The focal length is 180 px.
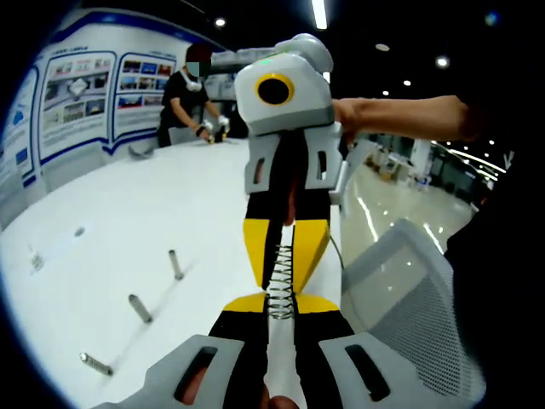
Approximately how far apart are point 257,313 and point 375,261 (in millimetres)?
279

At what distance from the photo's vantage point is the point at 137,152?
2.396 ft

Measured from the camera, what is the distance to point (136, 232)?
31.7cm

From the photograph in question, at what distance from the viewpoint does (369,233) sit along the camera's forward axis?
200.5cm

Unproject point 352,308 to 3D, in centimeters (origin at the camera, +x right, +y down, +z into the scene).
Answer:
(13.9, 17.9, 26.7)

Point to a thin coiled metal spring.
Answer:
(278, 285)

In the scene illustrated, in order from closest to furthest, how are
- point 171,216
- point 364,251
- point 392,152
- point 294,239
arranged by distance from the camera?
point 294,239 < point 364,251 < point 171,216 < point 392,152

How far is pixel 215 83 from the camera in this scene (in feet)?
6.932

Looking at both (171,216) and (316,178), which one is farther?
(171,216)

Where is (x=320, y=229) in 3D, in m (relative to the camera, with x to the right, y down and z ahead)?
(0.027, 0.013, 0.107)

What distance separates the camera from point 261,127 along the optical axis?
0.143m

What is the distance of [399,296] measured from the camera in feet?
0.655

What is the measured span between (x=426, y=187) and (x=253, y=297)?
6.596 metres

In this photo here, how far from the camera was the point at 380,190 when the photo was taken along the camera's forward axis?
11.948ft

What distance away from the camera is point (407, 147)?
4.636m

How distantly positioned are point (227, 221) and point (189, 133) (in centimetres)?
130.2

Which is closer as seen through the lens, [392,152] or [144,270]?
[144,270]

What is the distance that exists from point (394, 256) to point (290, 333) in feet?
0.669
